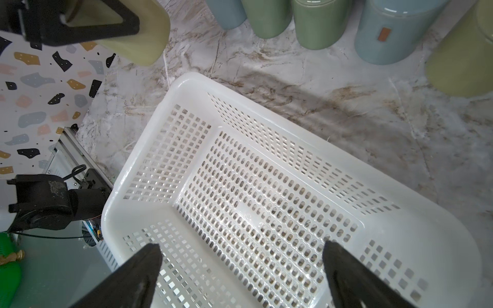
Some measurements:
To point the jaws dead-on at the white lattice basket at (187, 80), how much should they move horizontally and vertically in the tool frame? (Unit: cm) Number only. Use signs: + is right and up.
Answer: -8.1, 6.4
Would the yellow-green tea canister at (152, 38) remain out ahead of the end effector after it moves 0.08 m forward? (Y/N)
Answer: Y
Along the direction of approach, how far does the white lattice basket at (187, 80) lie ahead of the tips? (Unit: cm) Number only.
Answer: 20.1
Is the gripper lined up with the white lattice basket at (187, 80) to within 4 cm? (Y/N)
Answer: N
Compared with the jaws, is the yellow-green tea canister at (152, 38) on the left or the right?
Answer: left
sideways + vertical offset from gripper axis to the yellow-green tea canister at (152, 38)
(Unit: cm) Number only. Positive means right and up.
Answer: -10.9, 11.0
